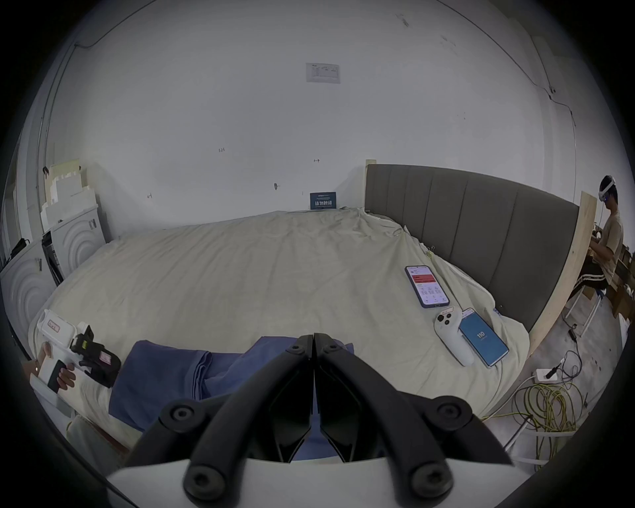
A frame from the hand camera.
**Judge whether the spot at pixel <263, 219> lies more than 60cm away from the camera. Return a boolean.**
true

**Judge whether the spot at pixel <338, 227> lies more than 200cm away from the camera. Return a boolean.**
false

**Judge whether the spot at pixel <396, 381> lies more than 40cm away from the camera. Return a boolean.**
false

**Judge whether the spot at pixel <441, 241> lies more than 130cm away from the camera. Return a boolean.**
false

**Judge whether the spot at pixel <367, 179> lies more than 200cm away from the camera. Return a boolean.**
false

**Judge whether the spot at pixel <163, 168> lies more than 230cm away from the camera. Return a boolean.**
false

